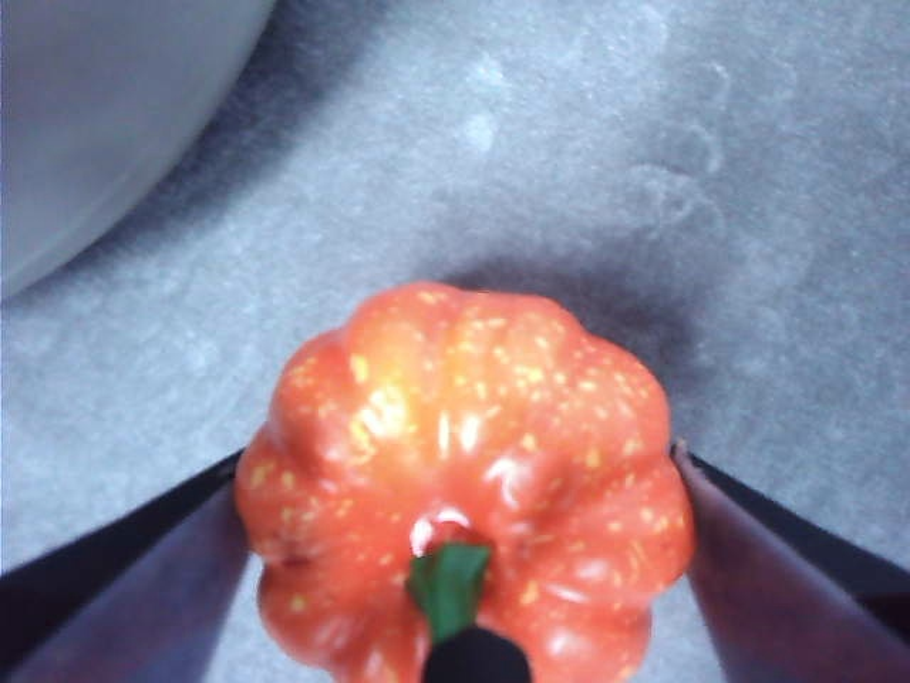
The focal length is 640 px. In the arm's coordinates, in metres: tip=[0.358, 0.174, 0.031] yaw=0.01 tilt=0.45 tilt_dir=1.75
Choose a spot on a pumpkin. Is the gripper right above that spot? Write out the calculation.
Pumpkin: at (462, 475)
Going straight down, the gripper lands at: (465, 463)
Offset right in the picture ~ 0.002 m
Offset up in the picture ~ 0.002 m
Picture right, in the arm's axes = (cos(yaw), sin(yaw)) = (cos(0.01), sin(0.01)) = (1.000, 0.010)
Picture up, in the arm's axes = (-sin(yaw), cos(yaw)) = (-0.010, 1.000)
Move = offset right * picture right + offset up * picture up = 0.002 * (1.000, 0.010) + 0.002 * (-0.010, 1.000) = (0.002, 0.002) m
Target = tip + move = (0.358, 0.174) + (0.002, 0.002) = (0.360, 0.176) m
Distance to move = sqrt(0.002**2 + 0.002**2) = 0.003 m
Lined up (within 0.02 m)? 0.003 < 0.02, so yes
